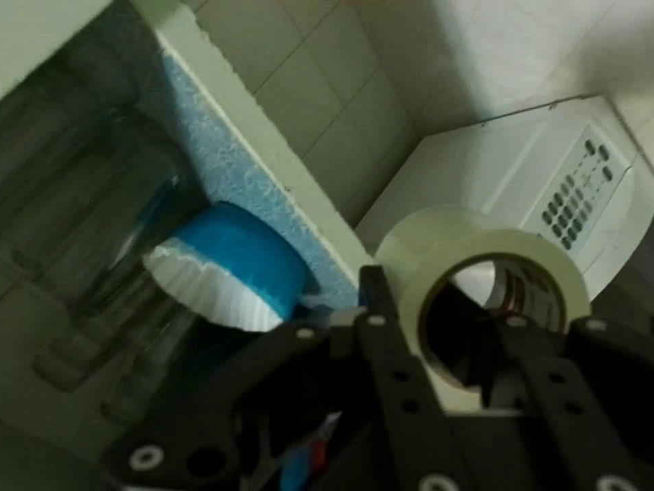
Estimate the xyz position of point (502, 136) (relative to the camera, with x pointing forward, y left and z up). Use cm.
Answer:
(61.4, -21.2, 13.3)

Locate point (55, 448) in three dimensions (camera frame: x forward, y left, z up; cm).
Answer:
(52.4, 28.9, -21.6)

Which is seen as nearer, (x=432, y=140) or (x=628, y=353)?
(x=628, y=353)

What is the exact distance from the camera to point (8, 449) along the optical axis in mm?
466

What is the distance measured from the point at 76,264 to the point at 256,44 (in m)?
0.33

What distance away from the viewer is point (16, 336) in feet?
1.56

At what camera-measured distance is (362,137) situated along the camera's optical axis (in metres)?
0.73

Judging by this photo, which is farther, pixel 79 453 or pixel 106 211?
pixel 79 453

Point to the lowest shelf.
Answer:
(280, 184)

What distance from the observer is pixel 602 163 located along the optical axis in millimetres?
531

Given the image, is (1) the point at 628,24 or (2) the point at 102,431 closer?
(1) the point at 628,24

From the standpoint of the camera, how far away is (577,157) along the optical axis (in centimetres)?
51.1

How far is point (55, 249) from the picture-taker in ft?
1.46

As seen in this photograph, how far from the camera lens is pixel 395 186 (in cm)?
73.9

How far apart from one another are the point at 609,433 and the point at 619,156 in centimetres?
54.7

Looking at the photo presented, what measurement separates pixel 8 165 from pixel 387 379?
0.41m

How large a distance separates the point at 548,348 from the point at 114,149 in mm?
419

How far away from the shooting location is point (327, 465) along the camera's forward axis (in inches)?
3.32
